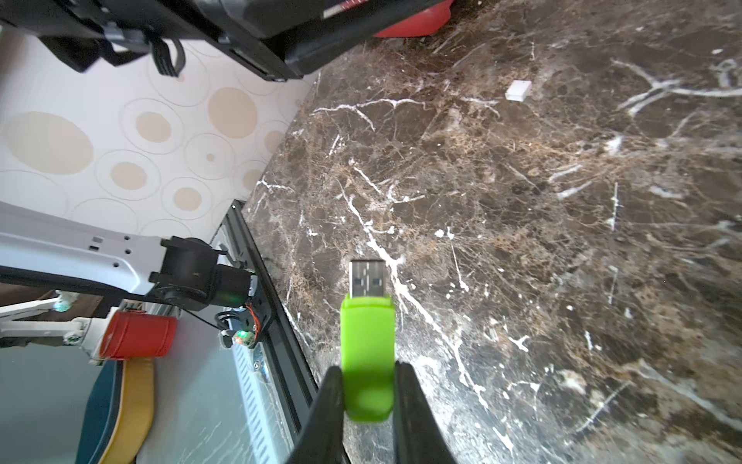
Q1. How long does the green cover measure from end to end (inches)? Number only.
A1. 1.6

Q2. Before the grasp: does the green cover fit within a 0.3 inches grip aperture? True or false?
A2. False

